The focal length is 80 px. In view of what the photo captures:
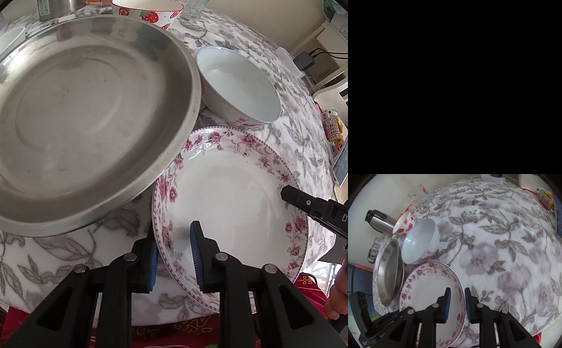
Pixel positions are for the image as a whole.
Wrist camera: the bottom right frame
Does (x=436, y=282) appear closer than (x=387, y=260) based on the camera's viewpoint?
Yes

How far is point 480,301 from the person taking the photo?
5.23 inches

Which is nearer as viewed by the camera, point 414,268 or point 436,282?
point 436,282

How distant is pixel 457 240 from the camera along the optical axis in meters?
0.176

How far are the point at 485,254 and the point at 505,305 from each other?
10.0cm

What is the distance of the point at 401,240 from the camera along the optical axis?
30.4 centimetres

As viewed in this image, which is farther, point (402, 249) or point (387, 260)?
point (387, 260)

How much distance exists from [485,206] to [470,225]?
8.3cm

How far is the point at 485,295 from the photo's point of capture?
0.433ft

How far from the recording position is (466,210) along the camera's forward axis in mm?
185

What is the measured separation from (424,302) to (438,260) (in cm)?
10.8

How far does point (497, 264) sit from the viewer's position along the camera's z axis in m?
0.134

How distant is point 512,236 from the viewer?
0.421 feet

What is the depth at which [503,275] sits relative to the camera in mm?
126

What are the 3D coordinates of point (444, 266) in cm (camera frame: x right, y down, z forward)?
(-2.2, -0.3, 14.7)

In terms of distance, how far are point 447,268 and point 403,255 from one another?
0.126 m

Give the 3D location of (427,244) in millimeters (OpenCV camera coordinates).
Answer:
(-70, -58, 188)
